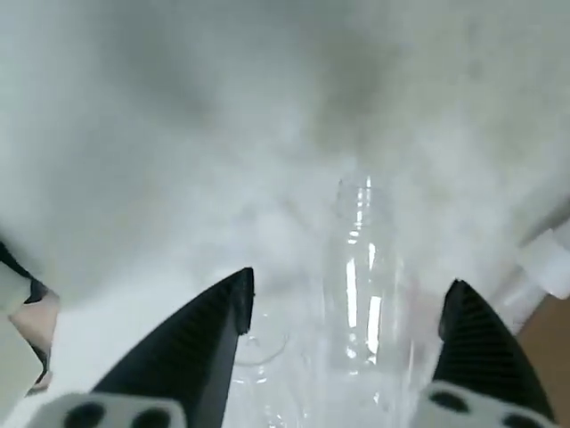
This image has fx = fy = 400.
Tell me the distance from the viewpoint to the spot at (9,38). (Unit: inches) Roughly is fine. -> 6 in
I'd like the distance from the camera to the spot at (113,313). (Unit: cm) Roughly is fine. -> 20 cm
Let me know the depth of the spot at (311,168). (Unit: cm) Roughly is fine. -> 16 cm
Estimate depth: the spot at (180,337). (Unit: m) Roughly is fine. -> 0.10 m
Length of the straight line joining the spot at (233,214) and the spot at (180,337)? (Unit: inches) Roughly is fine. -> 3 in
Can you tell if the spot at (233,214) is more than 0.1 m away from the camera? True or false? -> true
